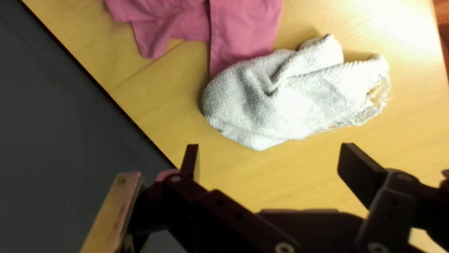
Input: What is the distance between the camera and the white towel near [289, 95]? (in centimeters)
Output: 37.1cm.
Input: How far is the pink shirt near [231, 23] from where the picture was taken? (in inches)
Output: 13.7in.
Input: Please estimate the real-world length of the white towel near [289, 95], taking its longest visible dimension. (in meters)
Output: 0.276m.
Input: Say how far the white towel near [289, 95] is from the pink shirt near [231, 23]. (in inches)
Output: 5.0in.
